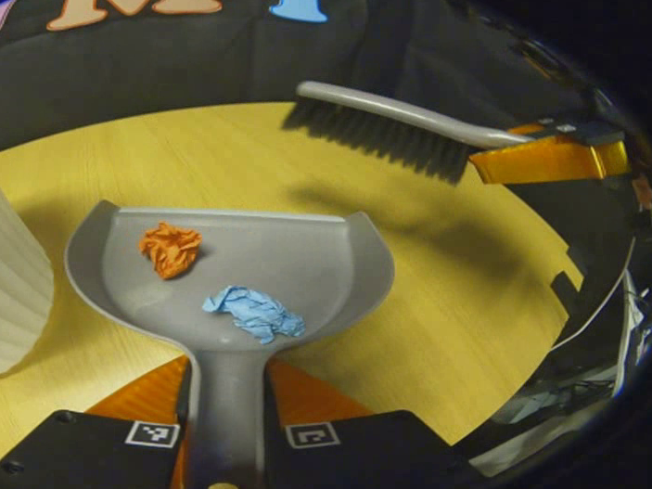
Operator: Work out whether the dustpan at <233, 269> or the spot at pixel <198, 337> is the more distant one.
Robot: the dustpan at <233, 269>
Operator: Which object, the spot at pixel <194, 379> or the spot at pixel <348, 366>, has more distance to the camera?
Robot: The spot at pixel <348, 366> is more distant.
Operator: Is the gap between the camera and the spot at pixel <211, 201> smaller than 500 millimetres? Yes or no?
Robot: yes
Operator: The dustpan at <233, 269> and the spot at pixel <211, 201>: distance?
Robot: 122 millimetres or so.
